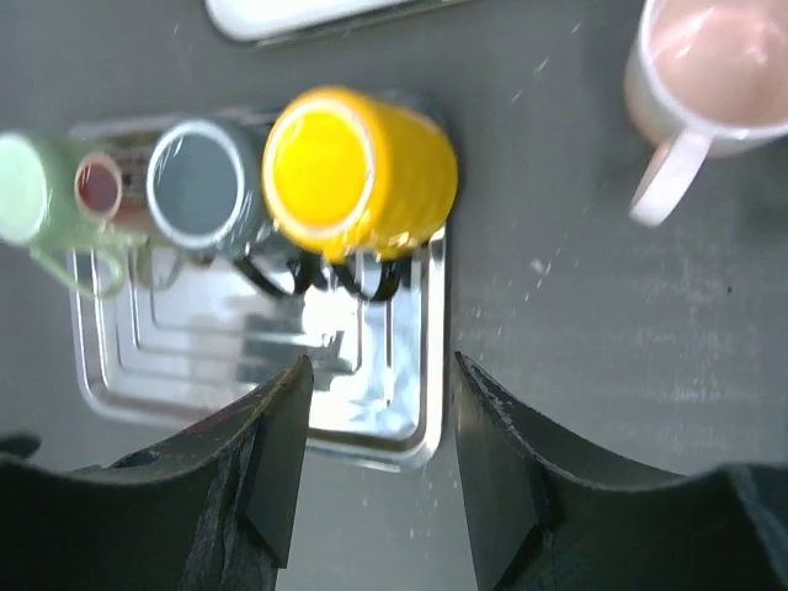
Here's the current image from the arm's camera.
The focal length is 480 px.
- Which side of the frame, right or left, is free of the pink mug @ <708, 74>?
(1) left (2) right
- 1
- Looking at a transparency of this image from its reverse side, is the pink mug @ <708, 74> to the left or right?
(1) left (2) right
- 1
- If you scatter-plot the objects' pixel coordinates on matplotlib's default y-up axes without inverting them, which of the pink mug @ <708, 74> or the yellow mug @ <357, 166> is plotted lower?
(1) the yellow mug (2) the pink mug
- 2
